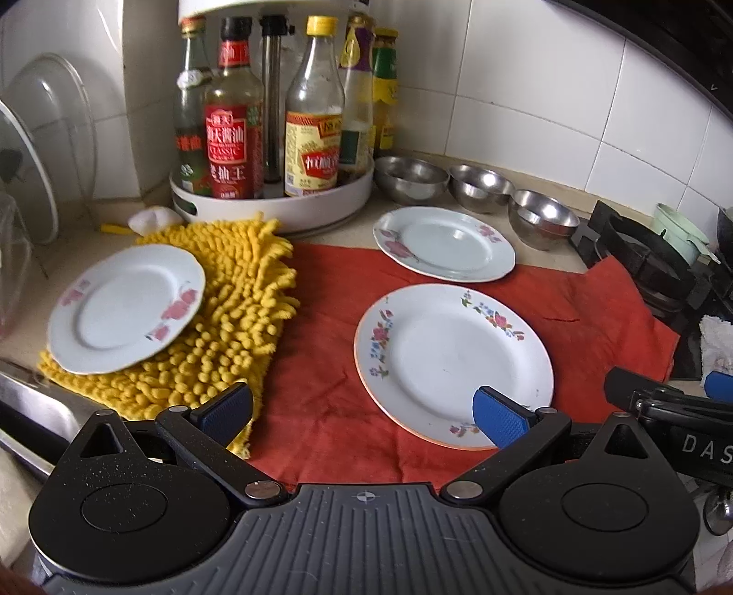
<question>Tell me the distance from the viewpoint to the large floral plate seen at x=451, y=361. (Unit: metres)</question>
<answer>Approx. 0.279 meters</answer>
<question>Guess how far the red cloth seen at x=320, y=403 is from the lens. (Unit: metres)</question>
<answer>Approx. 0.242 meters</answer>
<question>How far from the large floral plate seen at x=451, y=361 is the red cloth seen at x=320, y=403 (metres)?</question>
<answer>Approx. 0.113 meters</answer>
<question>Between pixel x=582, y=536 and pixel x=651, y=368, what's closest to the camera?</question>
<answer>Pixel x=582, y=536</answer>
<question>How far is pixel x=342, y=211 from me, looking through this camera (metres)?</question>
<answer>Approx. 0.413 meters</answer>
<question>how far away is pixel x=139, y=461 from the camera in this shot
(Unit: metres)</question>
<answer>Approx. 0.060 meters</answer>
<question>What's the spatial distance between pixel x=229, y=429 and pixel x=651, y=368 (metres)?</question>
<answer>Approx. 0.395 meters</answer>
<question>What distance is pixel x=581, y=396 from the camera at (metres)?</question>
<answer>Approx. 0.263 meters</answer>
